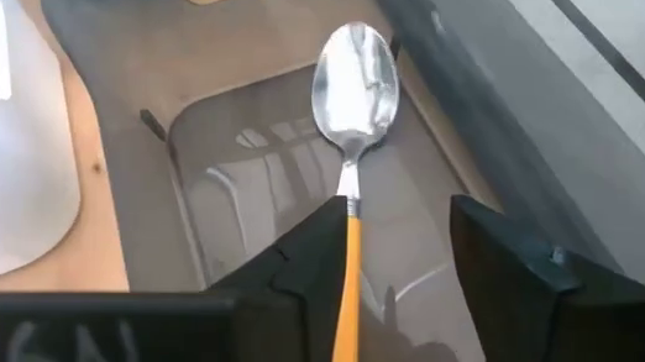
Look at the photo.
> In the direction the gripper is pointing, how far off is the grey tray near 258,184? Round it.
6 cm
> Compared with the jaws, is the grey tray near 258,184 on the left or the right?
Left
